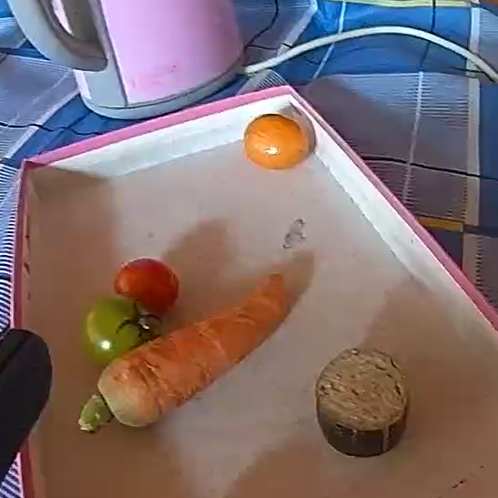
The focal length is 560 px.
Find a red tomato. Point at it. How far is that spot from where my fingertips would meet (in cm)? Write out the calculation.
Where the fingertips would meet: at (281, 315), depth ≈ 13.1 cm
Red tomato: at (147, 282), depth ≈ 24.6 cm
Ahead = object depth − fingertip depth = 24.6 − 13.1 = 11.5 cm
Right of the fingertips ≈ -6.1 cm
Down from the fingertips ≈ 1.7 cm
Total distance = √(ahead² + right² + down²) = √(11.5² + (-6.1)² + 1.7²) = 13.1 cm
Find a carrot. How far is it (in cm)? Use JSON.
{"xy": [198, 350], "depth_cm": 21.0}
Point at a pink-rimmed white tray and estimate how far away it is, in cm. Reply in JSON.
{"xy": [70, 446], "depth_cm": 19.6}
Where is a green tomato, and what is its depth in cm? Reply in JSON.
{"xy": [113, 328], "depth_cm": 21.7}
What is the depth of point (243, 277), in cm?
27.3
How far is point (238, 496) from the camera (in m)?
0.179
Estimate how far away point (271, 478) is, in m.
0.185
